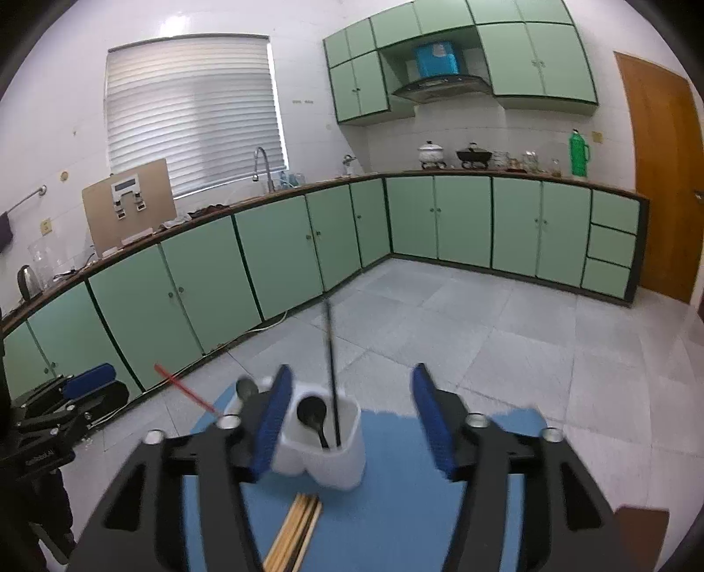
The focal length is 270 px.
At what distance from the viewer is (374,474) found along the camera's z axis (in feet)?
0.97

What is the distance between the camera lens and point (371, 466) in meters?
0.31

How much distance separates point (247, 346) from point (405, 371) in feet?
3.06

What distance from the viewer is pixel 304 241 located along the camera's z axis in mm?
1697

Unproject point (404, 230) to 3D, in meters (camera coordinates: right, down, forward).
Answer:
(0.459, -0.603, 2.302)

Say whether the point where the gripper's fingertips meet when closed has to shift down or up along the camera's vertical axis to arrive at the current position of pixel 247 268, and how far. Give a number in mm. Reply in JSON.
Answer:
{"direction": "up", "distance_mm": 215}

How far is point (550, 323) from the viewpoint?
4.089ft

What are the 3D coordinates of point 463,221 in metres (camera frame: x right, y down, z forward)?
(0.851, -0.594, 1.872)

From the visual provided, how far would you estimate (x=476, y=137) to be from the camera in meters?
1.90

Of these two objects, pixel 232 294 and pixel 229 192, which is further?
pixel 229 192

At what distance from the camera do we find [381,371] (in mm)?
1193

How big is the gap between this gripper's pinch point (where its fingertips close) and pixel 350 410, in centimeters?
15.8

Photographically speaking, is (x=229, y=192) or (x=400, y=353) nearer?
(x=400, y=353)

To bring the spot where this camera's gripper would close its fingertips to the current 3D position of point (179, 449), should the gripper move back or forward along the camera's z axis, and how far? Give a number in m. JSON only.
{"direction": "back", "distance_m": 0.065}

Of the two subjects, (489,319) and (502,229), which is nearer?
(489,319)

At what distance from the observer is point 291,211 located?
157.5cm

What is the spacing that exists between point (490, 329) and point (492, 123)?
5.847ft

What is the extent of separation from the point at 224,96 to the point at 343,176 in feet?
4.47

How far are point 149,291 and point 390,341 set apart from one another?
1.27 meters

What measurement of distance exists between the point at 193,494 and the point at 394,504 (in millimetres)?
287

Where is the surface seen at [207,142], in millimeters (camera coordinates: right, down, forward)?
(-1053, -1144, 1520)

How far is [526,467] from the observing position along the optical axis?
0.06m

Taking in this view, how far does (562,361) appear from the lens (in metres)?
0.98

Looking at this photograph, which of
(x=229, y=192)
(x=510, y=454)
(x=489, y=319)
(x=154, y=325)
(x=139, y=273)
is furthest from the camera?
(x=229, y=192)

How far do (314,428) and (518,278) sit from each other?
1.98m

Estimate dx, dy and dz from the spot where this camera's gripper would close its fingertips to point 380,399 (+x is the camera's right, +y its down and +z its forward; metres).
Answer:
(0.116, 0.370, 0.916)

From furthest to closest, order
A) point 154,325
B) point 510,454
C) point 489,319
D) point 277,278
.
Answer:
point 277,278
point 489,319
point 154,325
point 510,454
